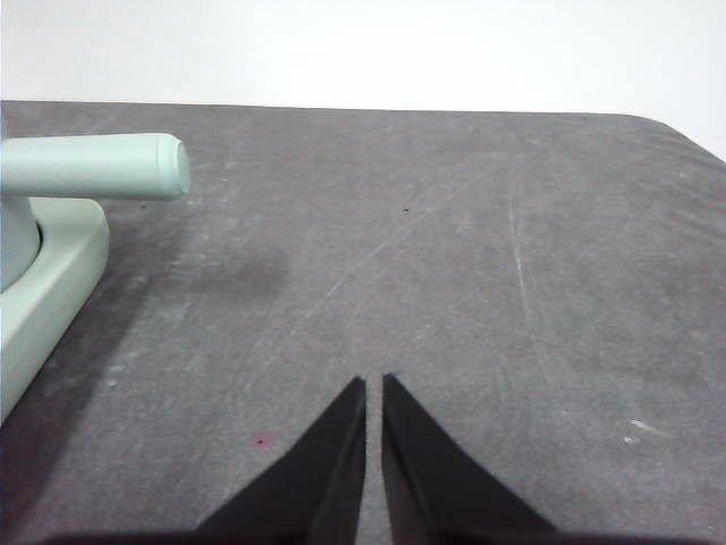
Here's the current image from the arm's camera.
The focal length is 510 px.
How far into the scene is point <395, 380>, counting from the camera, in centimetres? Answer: 11.9 cm
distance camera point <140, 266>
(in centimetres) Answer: 36.1 cm
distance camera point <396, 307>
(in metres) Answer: 0.336 m
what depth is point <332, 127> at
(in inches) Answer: 24.3 in
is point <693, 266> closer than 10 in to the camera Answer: nope
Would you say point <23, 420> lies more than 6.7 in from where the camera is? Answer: yep
